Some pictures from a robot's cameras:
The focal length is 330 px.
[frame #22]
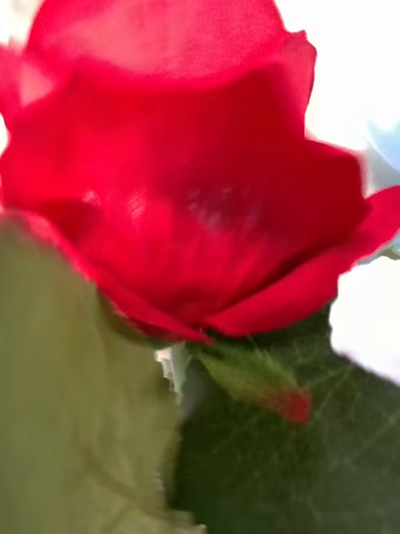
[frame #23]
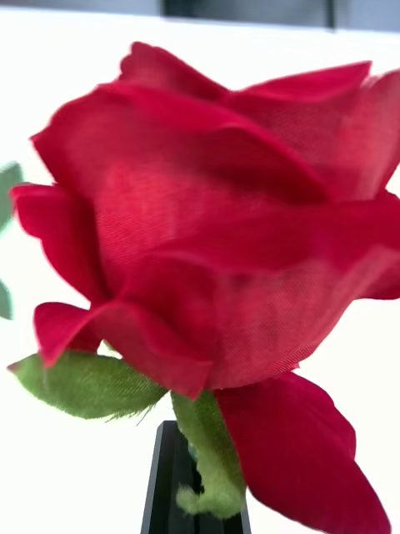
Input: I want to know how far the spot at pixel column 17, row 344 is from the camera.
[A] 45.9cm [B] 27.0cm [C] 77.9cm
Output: B
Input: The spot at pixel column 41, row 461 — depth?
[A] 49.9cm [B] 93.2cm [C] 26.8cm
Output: C
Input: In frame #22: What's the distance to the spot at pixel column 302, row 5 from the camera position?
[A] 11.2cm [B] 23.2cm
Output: A
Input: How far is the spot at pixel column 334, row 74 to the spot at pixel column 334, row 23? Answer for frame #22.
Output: 1.8cm
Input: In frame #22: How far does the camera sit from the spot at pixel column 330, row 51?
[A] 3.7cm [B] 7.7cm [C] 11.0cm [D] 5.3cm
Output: C
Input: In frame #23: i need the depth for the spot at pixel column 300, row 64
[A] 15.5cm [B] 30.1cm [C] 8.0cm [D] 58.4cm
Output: B
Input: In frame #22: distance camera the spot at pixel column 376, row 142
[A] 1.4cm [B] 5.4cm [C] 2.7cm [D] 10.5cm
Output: D
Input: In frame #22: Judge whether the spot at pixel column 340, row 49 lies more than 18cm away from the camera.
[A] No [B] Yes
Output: A
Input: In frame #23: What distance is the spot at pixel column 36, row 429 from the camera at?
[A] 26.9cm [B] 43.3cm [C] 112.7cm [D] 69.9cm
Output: A
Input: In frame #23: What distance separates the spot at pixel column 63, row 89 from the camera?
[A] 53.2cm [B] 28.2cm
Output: B
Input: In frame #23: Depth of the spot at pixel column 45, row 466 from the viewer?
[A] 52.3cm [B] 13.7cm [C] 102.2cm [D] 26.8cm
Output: D
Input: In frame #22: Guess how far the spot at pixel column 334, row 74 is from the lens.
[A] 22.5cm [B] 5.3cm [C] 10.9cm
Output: C
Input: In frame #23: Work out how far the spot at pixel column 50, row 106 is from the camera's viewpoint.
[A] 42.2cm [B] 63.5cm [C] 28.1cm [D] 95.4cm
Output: C
